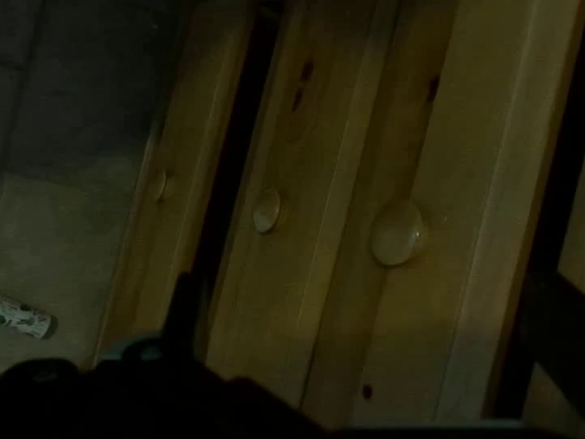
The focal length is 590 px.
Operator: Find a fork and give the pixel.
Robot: not in view
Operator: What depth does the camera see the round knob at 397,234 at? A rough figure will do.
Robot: 427 millimeters
